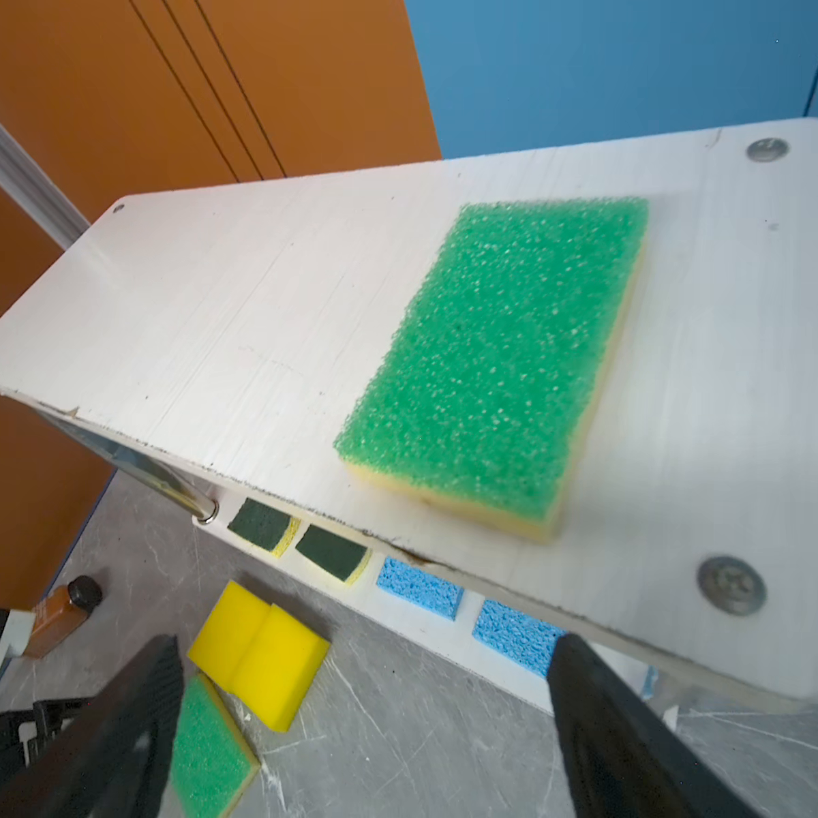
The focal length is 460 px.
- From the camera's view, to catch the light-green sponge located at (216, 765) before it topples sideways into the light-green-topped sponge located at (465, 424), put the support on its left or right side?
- Right.
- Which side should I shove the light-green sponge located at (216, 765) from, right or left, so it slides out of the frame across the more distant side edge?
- Left.
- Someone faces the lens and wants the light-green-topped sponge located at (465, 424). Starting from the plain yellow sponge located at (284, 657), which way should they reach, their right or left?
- Left.
